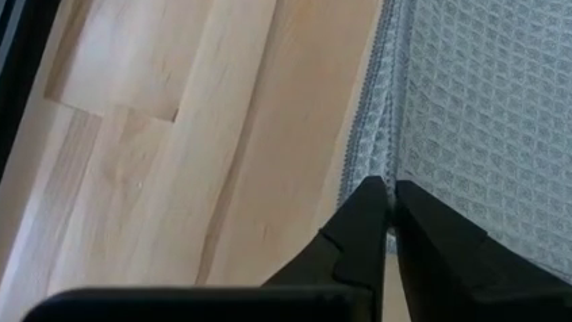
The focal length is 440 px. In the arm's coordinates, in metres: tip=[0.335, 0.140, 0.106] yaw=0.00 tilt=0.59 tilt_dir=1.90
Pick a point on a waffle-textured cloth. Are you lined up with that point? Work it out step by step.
Waffle-textured cloth: at (568, 103)
Spot straight below the gripper: (415, 205)
Gap right in the picture ≈ 0.068 m
Gap up in the picture ≈ 0.042 m
Picture right, in the arm's axes = (cos(yaw), sin(yaw)) = (cos(0.00), sin(0.00)) = (1.000, 0.000)
Picture up, in the arm's axes = (-sin(yaw), cos(yaw)) = (0.000, 1.000)
Move = gap right × picture right + gap up × picture up = 0.068 × (1.000, 0.000) + 0.042 × (0.000, 1.000) = (0.068, 0.042) m
Goal = tip + move = (0.335, 0.140) + (0.068, 0.042) = (0.403, 0.182) m
Distance to move = √(0.068² + 0.042²) = 0.080 m
Lined up (within 0.02 m)? 0.080 ≥ 0.02, so no
